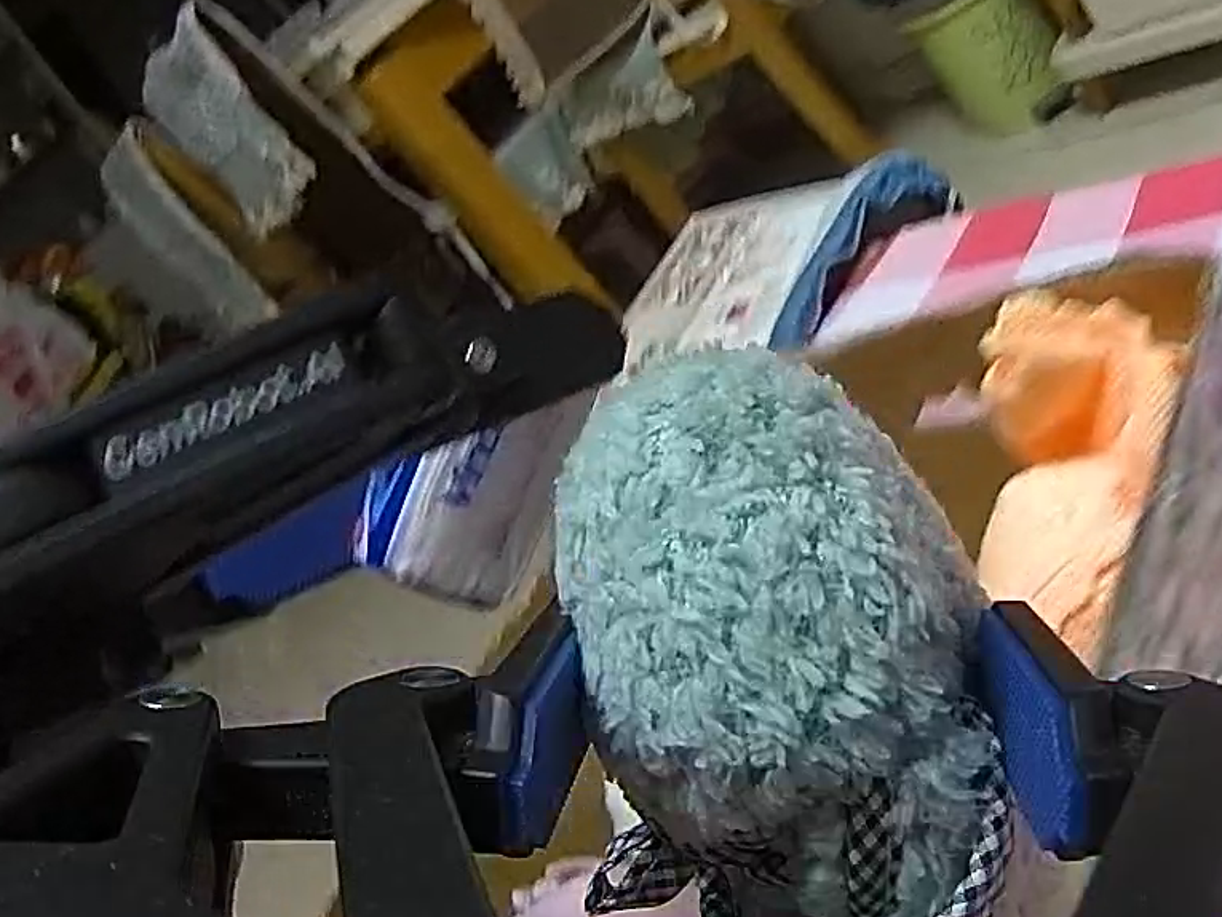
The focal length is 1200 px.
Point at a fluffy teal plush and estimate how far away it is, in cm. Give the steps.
Position in the image: (759, 575)
Edges: (580, 664), (976, 630)
Size in the image = sqrt((976 - 580)^2 + (664 - 630)^2) = 397 px
Real size ≈ 4.1 cm
Distance from the camera = focal length * real size / size in the image = 1200 * 4.1 / 397 = 12.4 cm
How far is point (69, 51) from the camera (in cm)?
375.6
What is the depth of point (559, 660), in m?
0.11
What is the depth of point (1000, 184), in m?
1.60
